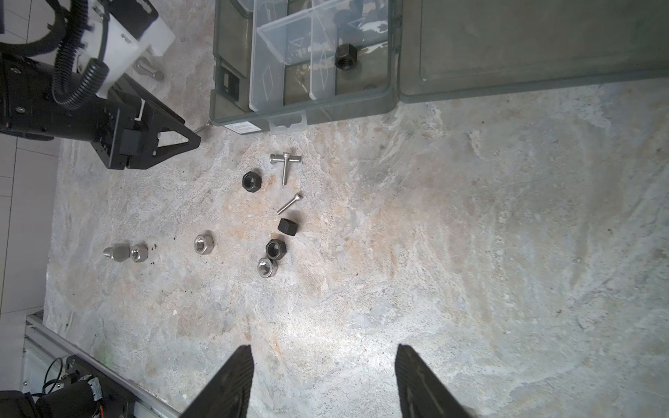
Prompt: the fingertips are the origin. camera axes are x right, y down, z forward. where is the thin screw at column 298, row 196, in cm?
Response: [-2.7, -7.9, 17.2]

